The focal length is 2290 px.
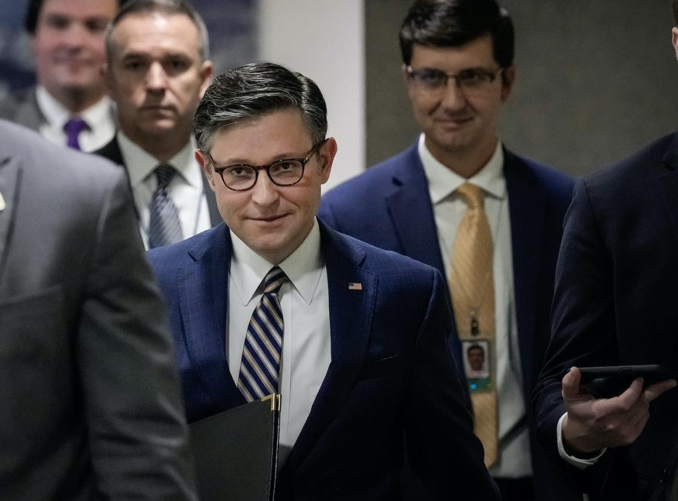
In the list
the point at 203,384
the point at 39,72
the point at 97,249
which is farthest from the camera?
the point at 39,72

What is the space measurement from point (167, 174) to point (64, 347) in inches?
153

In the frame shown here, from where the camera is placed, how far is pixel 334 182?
9.53 meters

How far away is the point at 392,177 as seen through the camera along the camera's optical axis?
22.4 ft

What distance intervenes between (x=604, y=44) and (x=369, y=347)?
5.89m

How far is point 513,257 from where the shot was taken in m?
6.54

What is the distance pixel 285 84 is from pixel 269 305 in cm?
50

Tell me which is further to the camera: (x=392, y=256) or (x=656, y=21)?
(x=656, y=21)

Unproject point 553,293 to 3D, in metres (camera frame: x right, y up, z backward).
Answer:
(0.60, -0.12, -6.42)

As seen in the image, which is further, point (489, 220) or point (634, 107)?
point (634, 107)

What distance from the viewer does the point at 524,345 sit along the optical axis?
6.33 metres

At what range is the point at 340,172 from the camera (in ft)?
31.4

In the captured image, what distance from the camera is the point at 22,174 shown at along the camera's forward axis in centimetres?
314

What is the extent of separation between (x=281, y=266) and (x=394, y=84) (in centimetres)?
561

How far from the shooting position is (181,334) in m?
4.66

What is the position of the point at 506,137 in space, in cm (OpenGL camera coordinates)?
(77, 52, -1045)

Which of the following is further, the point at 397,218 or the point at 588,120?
the point at 588,120

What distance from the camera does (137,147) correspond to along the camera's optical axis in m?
7.00

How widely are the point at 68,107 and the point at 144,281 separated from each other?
5.90 meters

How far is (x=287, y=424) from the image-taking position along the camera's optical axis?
4.61 metres

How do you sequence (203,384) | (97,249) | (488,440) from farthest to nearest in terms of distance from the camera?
(488,440) → (203,384) → (97,249)

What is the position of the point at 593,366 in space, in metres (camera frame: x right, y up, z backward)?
(0.51, -0.23, -4.59)

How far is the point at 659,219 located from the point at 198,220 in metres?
2.30
